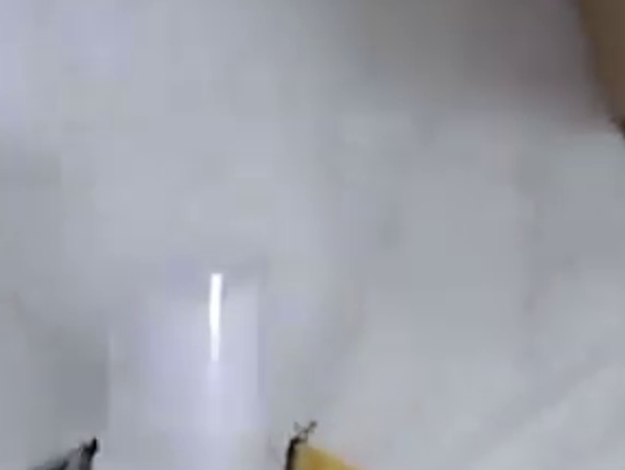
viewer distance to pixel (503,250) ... 15.9 centimetres
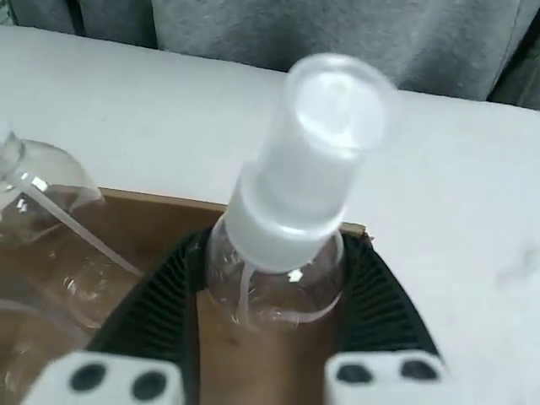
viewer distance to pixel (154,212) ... 17.0 centimetres
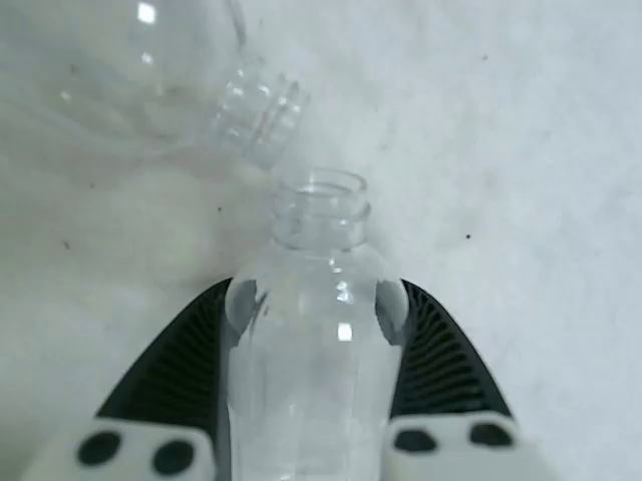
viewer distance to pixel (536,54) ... 11.4 centimetres
